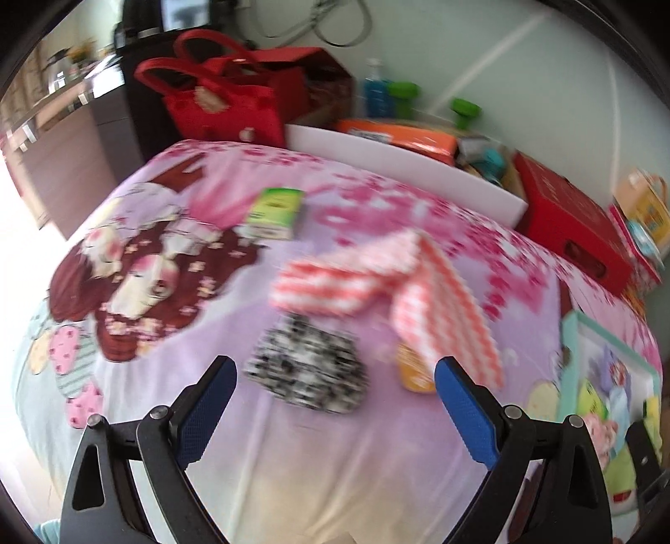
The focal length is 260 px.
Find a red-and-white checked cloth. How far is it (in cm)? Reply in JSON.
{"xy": [389, 285], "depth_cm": 19.9}
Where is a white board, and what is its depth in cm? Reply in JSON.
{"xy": [418, 167], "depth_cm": 33.7}
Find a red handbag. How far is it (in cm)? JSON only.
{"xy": [218, 100], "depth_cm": 33.5}
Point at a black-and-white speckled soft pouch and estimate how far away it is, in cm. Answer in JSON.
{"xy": [307, 370], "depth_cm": 14.6}
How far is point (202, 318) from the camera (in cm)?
20.0
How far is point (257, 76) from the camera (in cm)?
31.8
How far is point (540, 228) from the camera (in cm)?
33.7
